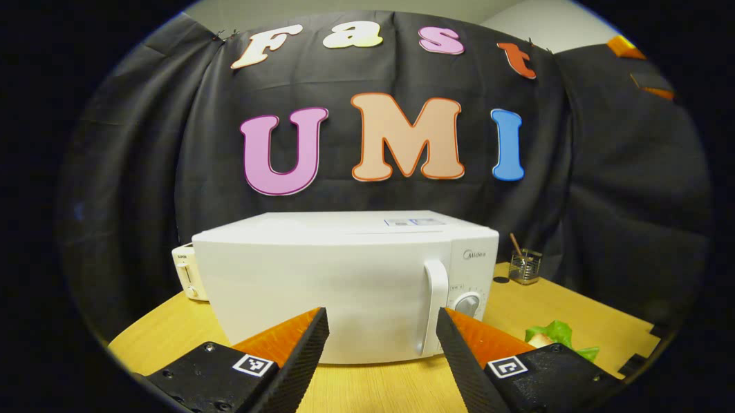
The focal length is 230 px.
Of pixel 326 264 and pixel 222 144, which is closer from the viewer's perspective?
pixel 326 264

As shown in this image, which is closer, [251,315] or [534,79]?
[251,315]

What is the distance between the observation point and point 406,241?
0.749ft

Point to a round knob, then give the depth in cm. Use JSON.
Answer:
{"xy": [468, 304], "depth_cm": 23.9}

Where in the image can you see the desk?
(370, 407)

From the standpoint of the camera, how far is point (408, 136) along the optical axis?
586 mm

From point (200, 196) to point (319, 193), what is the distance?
0.479 m

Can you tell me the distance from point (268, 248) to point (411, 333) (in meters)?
0.215

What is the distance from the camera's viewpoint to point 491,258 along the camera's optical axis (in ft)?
0.789

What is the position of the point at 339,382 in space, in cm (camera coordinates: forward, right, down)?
(21.2, -4.6, 27.5)

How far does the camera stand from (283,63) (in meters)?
0.615

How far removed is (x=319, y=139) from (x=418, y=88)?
1.175ft

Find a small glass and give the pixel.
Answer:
[525,266]

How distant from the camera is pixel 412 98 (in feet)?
1.931

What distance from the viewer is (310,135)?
23.82 inches

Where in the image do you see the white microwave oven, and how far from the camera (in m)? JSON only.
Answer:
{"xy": [349, 280], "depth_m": 0.226}

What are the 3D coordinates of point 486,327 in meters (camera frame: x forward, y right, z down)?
(0.098, 0.069, 0.081)

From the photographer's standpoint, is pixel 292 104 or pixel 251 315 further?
pixel 292 104

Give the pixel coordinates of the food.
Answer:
(553, 335)

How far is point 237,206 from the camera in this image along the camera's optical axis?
2.176 ft

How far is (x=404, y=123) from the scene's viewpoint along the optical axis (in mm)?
582

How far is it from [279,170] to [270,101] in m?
0.284

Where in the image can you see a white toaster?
[189, 276]
